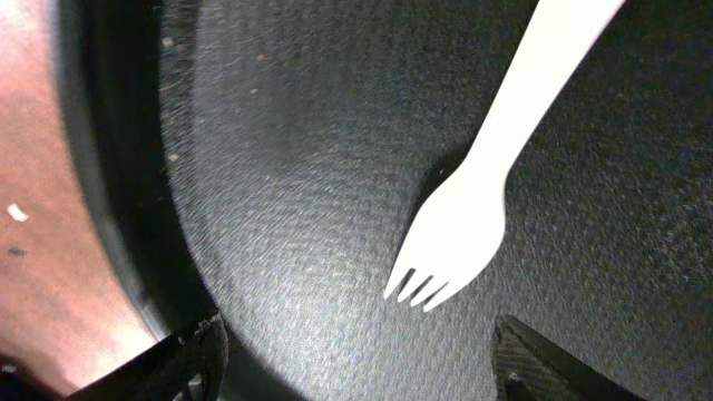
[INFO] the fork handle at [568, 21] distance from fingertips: 95 mm
